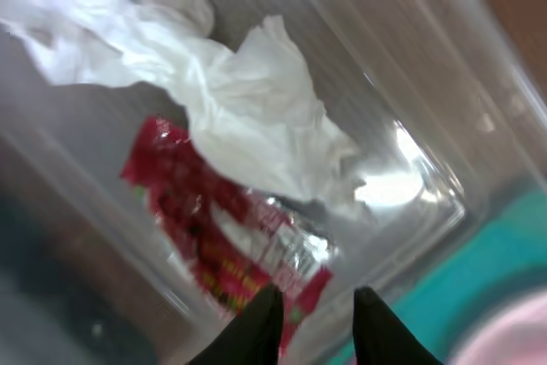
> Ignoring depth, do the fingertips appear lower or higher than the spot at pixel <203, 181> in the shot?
Lower
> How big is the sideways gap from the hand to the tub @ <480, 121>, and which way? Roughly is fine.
Right by 100mm
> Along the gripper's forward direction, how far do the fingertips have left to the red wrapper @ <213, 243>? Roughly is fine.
78mm
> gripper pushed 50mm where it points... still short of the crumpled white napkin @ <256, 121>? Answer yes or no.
Yes
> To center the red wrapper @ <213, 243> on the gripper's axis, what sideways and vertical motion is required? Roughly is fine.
Left by 58mm and down by 38mm
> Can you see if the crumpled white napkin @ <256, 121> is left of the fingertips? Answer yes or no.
Yes
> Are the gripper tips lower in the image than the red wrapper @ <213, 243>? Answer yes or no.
Yes
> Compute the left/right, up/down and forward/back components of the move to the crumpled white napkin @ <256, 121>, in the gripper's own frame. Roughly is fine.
Left by 30mm, up by 28mm and forward by 90mm
